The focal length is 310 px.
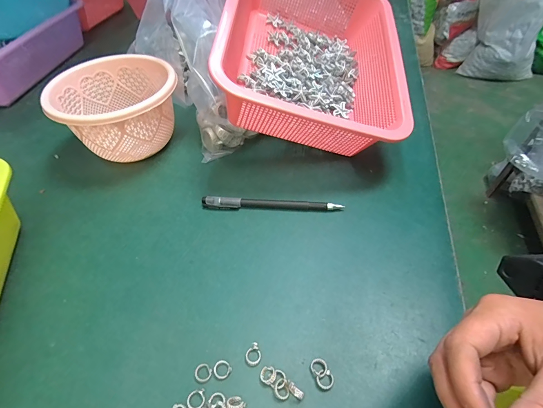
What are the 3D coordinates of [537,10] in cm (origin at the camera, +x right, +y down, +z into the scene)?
(158.1, -114.6, 182.0)

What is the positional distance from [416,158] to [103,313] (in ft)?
1.249

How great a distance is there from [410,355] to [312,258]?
0.110 meters

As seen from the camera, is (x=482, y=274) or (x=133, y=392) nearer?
(x=133, y=392)

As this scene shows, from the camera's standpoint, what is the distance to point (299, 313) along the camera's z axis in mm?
263

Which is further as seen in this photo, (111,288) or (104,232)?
(104,232)

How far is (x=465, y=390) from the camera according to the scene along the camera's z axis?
0.148m

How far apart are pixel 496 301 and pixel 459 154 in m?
1.510

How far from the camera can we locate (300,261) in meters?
0.296

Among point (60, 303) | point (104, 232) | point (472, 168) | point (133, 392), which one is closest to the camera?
point (133, 392)

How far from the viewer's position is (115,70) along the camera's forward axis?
0.412m

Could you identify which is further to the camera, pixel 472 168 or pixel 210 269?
pixel 472 168

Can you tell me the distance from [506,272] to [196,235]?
0.275m

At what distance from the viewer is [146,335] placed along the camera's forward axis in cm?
25.6

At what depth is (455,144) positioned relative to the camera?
1.491m

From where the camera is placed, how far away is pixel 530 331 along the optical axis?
15.9cm

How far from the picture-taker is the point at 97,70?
0.403 m

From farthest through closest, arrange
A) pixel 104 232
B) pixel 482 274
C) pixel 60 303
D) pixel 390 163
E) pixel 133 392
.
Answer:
pixel 482 274, pixel 390 163, pixel 104 232, pixel 60 303, pixel 133 392

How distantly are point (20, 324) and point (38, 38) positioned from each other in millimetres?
498

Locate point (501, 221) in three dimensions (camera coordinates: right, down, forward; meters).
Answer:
(0.882, 0.068, 1.175)

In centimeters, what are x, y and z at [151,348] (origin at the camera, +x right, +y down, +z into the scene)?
(-9.8, 11.8, 25.0)

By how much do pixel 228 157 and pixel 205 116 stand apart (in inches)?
2.35

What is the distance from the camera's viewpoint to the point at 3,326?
26.5 centimetres
